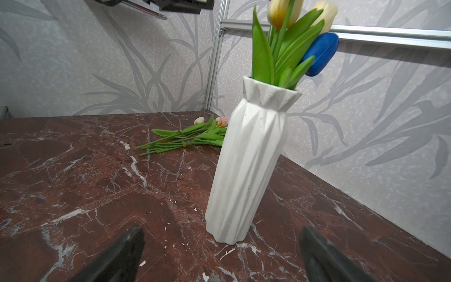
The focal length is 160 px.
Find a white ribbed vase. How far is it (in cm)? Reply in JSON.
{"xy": [256, 135], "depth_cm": 18.5}
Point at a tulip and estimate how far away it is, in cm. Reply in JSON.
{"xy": [331, 9], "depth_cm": 16.9}
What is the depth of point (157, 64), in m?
0.68
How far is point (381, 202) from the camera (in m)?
0.45
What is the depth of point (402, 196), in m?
0.42
